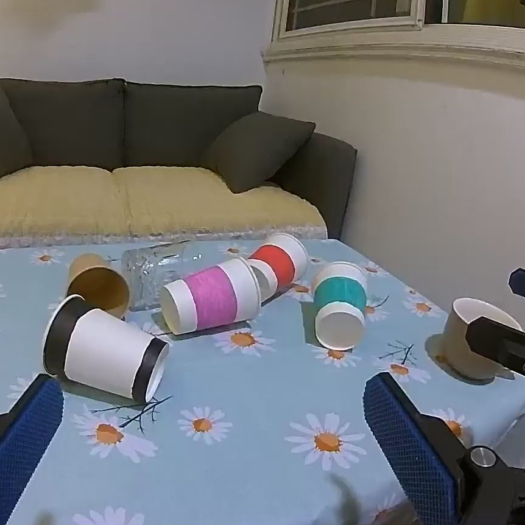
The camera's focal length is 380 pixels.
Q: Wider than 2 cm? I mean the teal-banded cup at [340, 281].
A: Yes
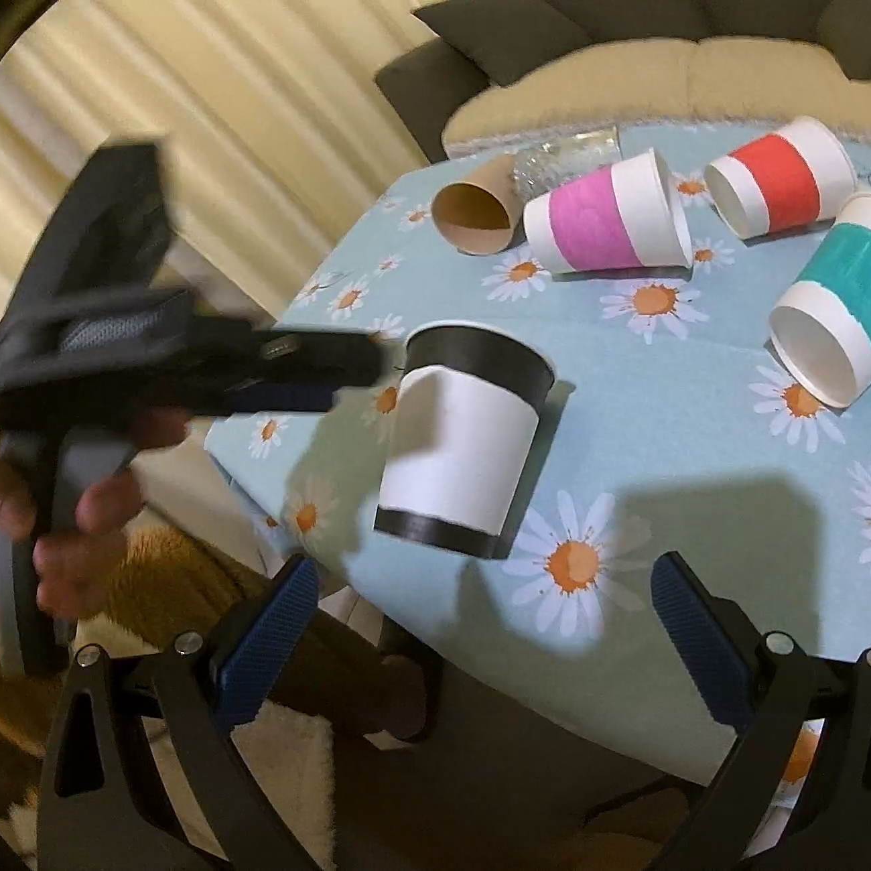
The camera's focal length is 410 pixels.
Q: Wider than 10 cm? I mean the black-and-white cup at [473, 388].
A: No
